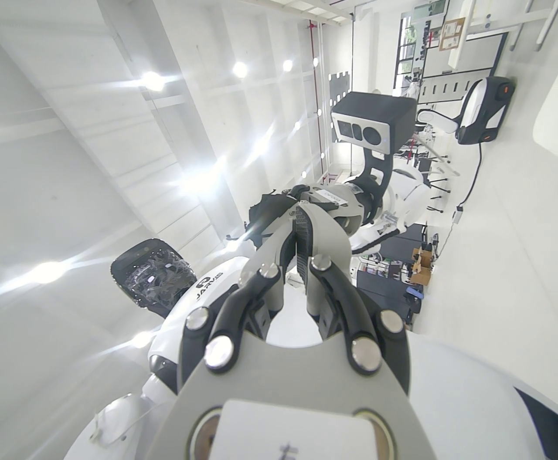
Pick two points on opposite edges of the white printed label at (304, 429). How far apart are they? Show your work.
Real size: about 3.7 cm
Edges: (217, 429), (373, 429)
Apparent size = 373 - 217 = 156 px
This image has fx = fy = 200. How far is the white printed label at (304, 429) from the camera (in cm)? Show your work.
Distance from the camera = focal length * real size / apparent size = 200 * 3.7 / 156 = 4.7 cm
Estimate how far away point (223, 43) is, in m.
4.526
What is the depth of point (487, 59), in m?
2.221
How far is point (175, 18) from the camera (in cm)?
374.5
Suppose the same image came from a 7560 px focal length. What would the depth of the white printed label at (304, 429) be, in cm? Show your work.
Distance from the camera = focal length * real size / apparent size = 7560 * 3.7 / 156 = 179.3 cm
